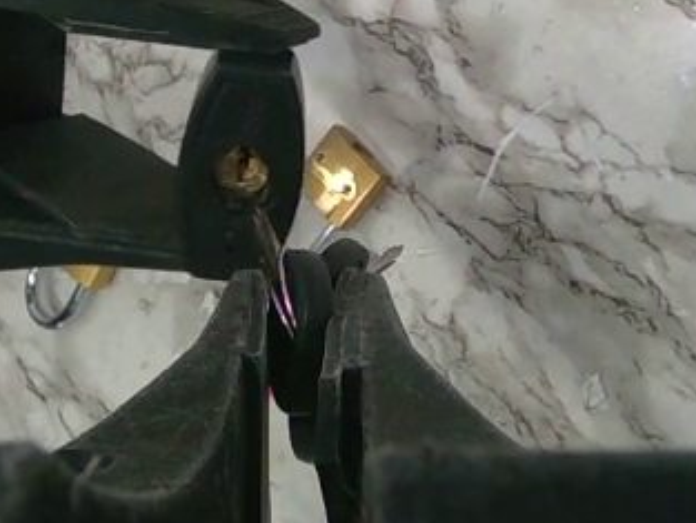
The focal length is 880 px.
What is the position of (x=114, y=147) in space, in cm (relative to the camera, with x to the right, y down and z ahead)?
(-5.8, -2.8, 21.7)

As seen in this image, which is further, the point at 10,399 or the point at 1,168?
the point at 10,399

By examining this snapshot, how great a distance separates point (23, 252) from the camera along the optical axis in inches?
7.33

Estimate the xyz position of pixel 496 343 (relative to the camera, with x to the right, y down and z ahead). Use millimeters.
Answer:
(48, 26, 285)

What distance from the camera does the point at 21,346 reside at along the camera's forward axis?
425 mm

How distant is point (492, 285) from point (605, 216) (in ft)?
0.142

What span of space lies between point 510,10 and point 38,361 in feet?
0.887

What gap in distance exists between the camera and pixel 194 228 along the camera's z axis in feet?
0.571

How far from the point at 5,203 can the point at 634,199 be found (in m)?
0.177

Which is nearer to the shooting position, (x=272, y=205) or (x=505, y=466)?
(x=505, y=466)

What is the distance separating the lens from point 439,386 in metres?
0.094

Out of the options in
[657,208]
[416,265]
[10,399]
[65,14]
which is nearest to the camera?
[65,14]

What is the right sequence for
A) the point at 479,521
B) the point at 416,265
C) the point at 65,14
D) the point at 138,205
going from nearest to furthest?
the point at 479,521, the point at 65,14, the point at 138,205, the point at 416,265

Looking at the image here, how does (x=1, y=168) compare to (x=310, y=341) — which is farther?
(x=1, y=168)

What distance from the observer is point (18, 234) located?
183 millimetres

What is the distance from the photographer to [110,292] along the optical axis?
39.2 cm

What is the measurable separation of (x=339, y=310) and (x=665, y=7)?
0.625ft

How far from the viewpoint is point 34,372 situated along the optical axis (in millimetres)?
417

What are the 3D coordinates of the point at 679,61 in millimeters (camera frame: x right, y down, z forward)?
(100, -60, 258)

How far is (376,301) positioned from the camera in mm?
124

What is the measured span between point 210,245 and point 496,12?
0.163 meters

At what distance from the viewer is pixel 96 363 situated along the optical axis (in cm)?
39.3

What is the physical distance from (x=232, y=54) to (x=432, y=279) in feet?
0.505
